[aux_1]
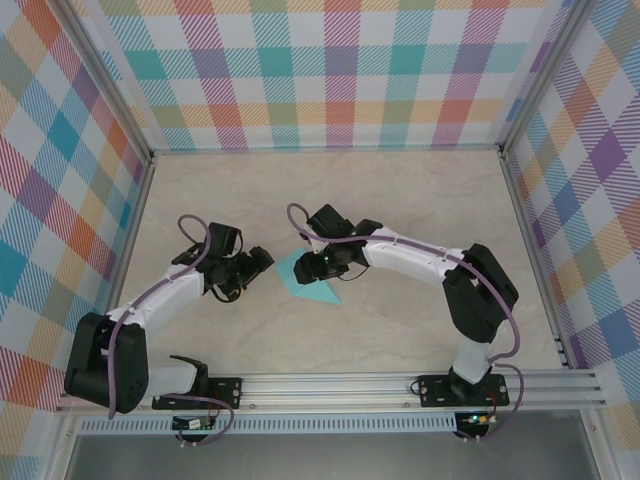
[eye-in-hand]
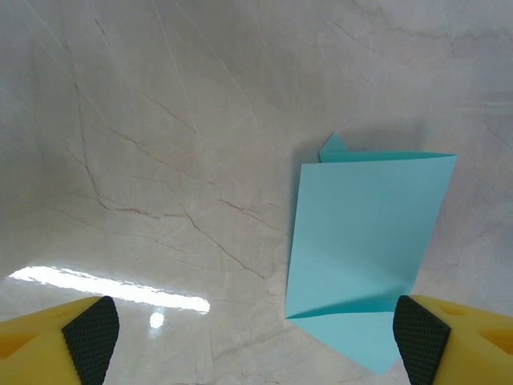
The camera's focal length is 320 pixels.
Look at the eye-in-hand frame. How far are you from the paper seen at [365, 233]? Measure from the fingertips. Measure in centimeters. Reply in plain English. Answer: The distance from the fingertips to the paper seen at [365, 233] is 11.1 cm.
